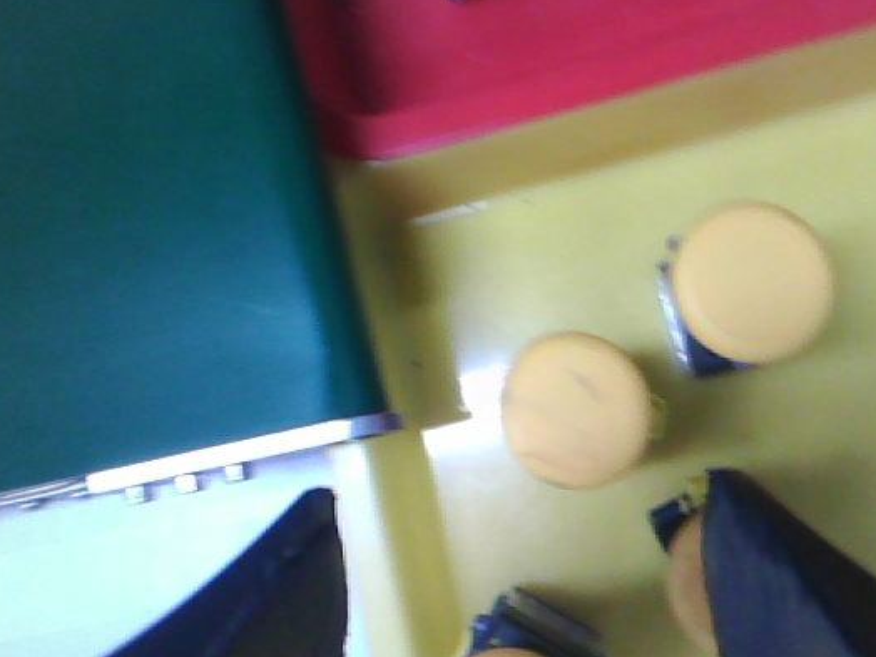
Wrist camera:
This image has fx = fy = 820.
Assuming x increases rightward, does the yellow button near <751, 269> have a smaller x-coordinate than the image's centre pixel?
no

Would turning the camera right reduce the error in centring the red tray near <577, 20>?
yes

